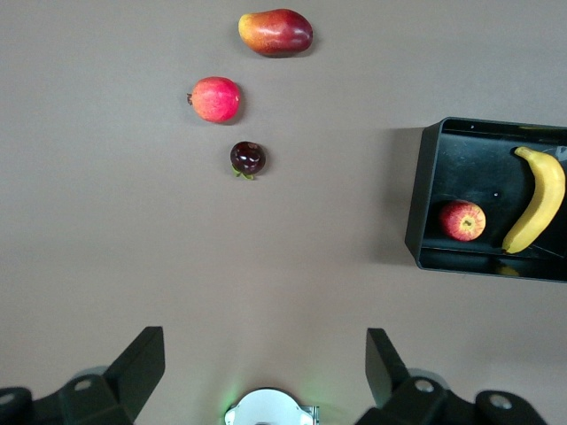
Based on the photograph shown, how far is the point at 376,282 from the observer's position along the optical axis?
67.3cm

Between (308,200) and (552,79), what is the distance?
0.465 meters

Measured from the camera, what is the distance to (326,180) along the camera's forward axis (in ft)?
2.089

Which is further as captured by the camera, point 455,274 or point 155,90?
point 455,274

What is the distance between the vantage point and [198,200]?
2.154ft

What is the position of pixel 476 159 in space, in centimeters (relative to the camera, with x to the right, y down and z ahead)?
(34.2, -10.2, 61.5)

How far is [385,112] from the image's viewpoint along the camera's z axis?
0.607 m

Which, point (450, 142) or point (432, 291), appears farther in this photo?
point (432, 291)

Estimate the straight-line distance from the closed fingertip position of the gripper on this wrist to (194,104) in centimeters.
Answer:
49.2

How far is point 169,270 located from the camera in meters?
0.689

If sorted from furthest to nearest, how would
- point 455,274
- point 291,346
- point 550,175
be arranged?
1. point 291,346
2. point 455,274
3. point 550,175

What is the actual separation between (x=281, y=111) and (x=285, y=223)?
20.7cm

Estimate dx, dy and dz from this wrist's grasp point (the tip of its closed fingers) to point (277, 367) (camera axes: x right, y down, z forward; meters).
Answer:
(-0.008, 0.256, 0.559)

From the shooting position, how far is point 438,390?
0.334 feet

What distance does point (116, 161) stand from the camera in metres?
0.648

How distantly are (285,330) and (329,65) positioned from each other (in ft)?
1.688

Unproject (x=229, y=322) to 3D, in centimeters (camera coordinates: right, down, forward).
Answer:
(-11.8, 21.9, 70.7)

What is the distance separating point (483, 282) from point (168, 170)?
64.3 cm

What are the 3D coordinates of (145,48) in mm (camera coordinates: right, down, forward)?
(-249, -298, 604)

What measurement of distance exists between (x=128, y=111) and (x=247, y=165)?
0.252m

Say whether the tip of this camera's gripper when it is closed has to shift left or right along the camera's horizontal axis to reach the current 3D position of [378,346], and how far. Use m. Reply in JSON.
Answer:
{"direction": "right", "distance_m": 0.046}

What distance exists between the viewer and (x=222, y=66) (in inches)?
23.81

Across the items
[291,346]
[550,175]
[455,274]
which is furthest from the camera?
[291,346]

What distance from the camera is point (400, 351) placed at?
2.301ft

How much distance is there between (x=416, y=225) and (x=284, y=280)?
269 millimetres

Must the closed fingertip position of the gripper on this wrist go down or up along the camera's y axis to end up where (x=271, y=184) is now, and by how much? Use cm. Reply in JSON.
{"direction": "up", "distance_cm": 12.2}

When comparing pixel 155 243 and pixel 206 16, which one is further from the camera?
pixel 155 243
